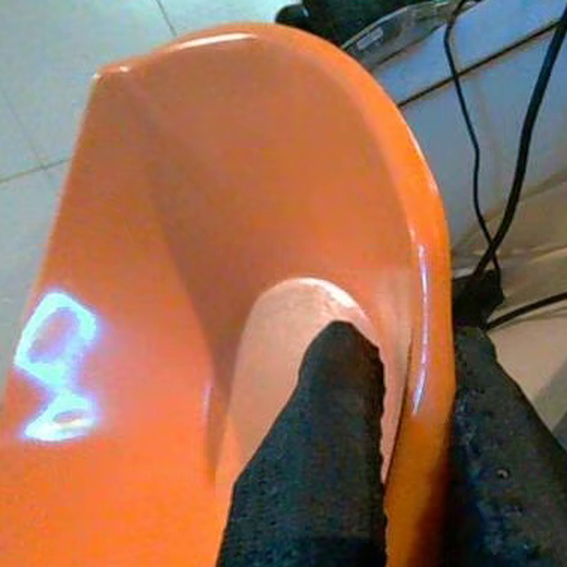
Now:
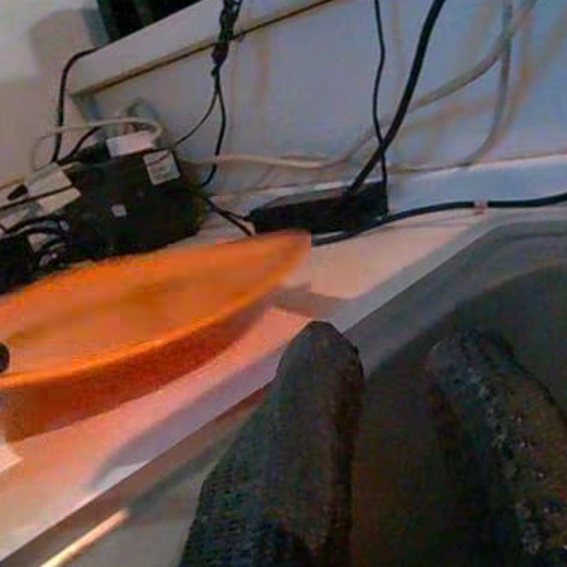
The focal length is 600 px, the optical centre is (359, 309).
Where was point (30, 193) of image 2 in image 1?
hidden
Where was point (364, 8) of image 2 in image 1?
[452, 109]
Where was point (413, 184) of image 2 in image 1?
[529, 269]
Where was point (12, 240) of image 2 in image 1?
hidden
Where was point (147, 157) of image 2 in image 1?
hidden
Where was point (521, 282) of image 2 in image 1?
out of view
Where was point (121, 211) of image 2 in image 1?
hidden
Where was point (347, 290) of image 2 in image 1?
hidden
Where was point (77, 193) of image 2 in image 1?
hidden
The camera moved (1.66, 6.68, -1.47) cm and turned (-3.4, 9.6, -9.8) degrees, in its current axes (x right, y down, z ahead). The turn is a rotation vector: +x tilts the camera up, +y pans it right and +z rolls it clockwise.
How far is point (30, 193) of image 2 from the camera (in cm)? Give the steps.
In image 1: hidden, so can't triangulate
Depth by eye ≈ 67.9 cm
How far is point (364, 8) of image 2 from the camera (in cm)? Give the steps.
In image 1: (452, 109)
Lens distortion: small
With the camera's turn undone = (452, 109) rotated by (3.4, -9.6, 9.8) degrees = (388, 83)
Shift in y = 83 − 8 = 75 px
Pixels from centre = 83 − 309 = -226 px
Depth = (focal length × move down − pixels from centre × move ahead) / shift = (600 × 6.68 − (-226) × (-1.47)) / 75 = (4008 − 332.22) / 75 = 3675.78 / 75 = 49.0 cm
